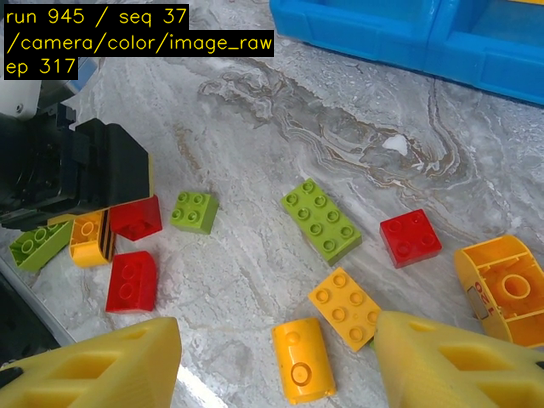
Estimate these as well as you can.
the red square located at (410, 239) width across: 1.3 inches.
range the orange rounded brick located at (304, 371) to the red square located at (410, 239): 4.4 inches.
